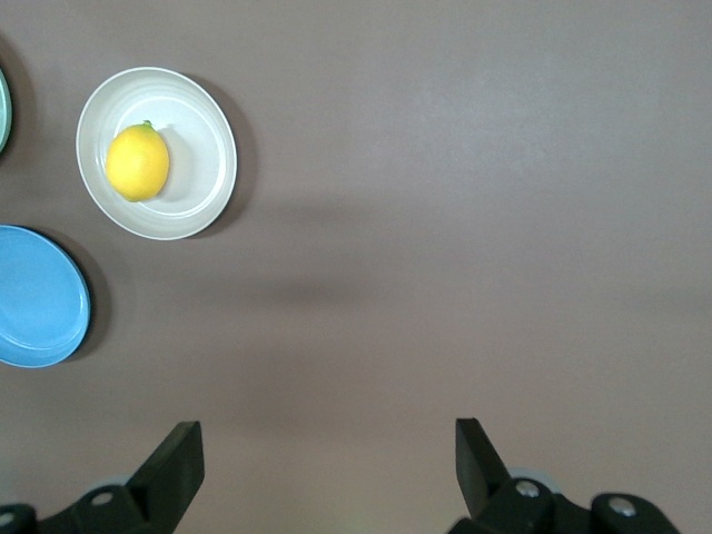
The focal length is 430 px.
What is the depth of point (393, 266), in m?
0.532
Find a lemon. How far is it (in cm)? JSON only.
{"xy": [137, 158], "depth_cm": 46.7}
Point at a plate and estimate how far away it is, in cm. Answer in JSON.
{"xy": [189, 119], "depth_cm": 50.9}
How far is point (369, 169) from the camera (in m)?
0.509
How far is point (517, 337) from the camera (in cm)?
53.7
